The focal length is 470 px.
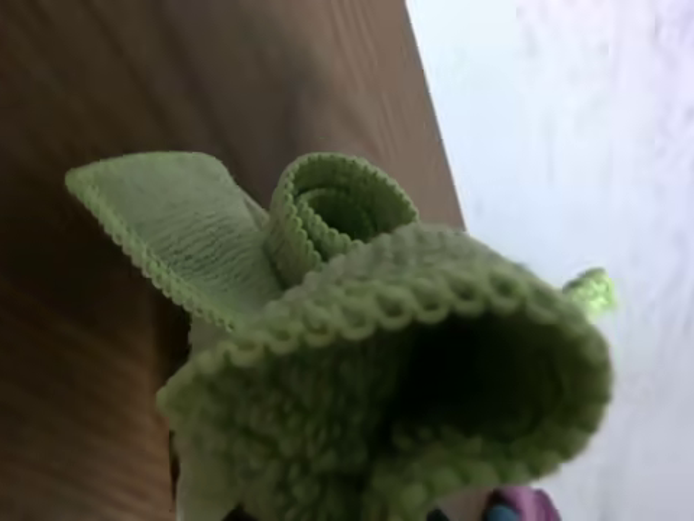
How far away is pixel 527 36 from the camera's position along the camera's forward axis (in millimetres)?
248

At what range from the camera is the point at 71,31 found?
115 millimetres

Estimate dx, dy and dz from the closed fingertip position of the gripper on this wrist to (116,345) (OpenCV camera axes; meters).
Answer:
(-0.066, -0.008, 0.043)

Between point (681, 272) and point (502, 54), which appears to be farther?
point (681, 272)

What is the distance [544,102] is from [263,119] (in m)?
0.18

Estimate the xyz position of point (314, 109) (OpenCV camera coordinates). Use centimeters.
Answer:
(-1.4, -6.4, 19.9)

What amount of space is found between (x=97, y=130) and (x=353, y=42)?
5.17 inches

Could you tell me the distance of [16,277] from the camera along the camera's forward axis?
113 millimetres

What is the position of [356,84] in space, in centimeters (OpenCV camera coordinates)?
(0.4, -8.3, 22.1)

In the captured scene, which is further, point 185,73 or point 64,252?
point 185,73

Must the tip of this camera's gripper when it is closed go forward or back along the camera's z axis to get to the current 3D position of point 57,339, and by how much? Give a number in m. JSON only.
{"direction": "forward", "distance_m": 0.028}

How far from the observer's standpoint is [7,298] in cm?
11.2

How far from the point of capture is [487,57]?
26.3 centimetres

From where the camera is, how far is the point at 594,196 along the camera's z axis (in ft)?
1.06

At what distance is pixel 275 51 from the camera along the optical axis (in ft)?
0.57

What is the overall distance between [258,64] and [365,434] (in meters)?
0.14

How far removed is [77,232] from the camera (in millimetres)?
123

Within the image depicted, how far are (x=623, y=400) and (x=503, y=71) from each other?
46.7 centimetres

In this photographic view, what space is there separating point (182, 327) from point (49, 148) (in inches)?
2.74

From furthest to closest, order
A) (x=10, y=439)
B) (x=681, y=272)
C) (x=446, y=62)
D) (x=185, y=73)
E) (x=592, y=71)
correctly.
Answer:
(x=681, y=272), (x=446, y=62), (x=592, y=71), (x=185, y=73), (x=10, y=439)

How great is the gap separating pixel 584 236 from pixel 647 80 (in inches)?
5.52

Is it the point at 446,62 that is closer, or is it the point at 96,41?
the point at 96,41

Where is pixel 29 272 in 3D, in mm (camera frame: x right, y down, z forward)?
(-80, 3, 115)

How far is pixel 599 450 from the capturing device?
0.72 meters

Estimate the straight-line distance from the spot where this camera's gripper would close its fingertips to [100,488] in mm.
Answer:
93

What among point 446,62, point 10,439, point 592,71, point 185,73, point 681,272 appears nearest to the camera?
point 10,439

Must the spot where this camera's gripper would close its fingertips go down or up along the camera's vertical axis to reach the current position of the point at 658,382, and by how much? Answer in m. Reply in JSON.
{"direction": "down", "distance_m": 0.095}
